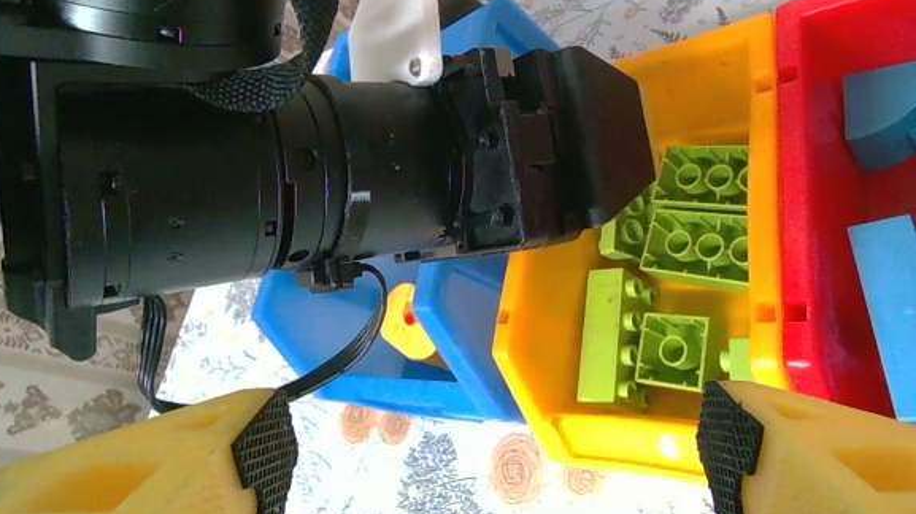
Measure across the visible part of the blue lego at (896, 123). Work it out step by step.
True span ≈ 3.8 cm
Opposite edges: (884, 68), (904, 158)
Span in pixels = √((904 - 884)² + (158 - 68)²) = 92 px
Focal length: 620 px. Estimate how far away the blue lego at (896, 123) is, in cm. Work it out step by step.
Depth = focal length × true span / span in pixels = 620 × 3.8 / 92 = 25.6 cm
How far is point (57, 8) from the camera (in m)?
0.12
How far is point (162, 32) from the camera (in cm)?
12.2
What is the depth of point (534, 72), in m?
0.20
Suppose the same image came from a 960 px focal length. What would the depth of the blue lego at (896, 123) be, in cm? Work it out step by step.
Depth = focal length × true span / span in pixels = 960 × 3.8 / 92 = 39.7 cm
